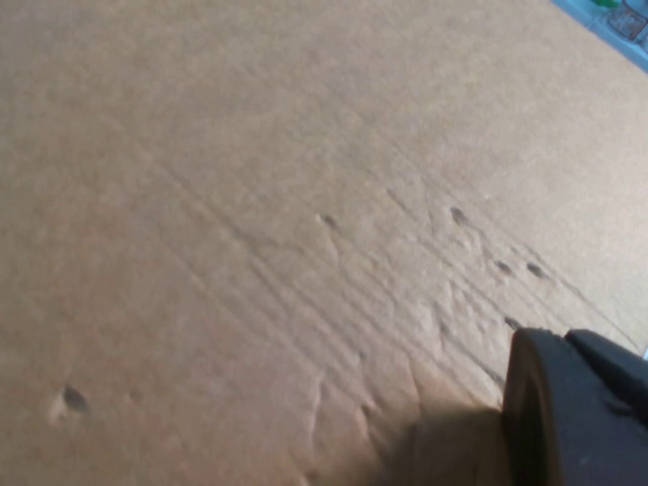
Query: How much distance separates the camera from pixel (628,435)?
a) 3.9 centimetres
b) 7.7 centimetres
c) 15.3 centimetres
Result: b
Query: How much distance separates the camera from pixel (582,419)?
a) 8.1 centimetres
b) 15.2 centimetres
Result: a
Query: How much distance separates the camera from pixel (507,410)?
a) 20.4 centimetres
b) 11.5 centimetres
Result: b
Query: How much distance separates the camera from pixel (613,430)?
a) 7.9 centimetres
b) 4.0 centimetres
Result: a
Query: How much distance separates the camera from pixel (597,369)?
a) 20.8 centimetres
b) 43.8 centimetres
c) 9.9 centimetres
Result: c
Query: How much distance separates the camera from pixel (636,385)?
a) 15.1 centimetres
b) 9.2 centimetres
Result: b
